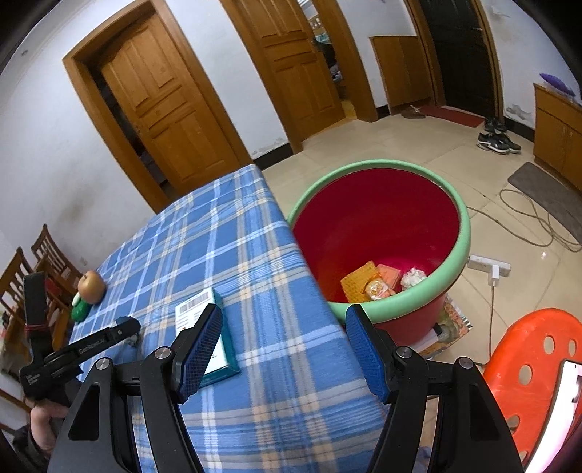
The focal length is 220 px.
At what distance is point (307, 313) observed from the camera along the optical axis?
0.175 m

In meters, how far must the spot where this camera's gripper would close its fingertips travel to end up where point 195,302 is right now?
0.118

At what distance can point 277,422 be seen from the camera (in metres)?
0.120

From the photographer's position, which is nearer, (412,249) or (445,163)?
(412,249)

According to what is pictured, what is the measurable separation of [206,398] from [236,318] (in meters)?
0.080

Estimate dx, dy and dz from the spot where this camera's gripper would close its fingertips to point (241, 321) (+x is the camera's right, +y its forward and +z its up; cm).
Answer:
(-4.1, 6.4, -2.9)

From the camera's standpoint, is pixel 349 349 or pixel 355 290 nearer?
pixel 349 349

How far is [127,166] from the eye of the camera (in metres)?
1.433

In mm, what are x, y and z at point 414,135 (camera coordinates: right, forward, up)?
(1026, 1419, 907)

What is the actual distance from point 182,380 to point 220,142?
2.073 m

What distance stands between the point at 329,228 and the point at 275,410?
0.971 feet

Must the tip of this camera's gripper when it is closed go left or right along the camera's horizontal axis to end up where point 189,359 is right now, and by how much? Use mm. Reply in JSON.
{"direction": "left", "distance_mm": 37}

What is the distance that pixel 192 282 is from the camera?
260 mm

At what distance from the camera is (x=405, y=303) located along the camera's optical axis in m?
0.160

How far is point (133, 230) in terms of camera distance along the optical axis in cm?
176.2

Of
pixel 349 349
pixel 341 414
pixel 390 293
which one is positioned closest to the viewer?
pixel 341 414

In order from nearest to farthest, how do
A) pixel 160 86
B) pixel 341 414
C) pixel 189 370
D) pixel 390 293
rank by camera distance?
pixel 189 370 < pixel 341 414 < pixel 390 293 < pixel 160 86

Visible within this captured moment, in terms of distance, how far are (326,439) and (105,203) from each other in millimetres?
2216

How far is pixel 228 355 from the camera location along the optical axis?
0.159m

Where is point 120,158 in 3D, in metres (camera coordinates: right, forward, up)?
(-1.355, 1.360, 0.740)

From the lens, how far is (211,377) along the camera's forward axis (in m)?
0.151

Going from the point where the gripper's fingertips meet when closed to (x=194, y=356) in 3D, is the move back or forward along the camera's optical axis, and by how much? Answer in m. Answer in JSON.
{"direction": "back", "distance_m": 0.054}

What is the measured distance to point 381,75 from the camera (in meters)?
1.563

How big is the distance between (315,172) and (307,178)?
0.266 ft

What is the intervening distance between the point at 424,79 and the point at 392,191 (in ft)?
8.515

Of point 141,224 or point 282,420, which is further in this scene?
point 141,224

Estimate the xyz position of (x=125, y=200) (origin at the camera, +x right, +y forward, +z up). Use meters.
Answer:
(-1.408, 1.575, 0.427)
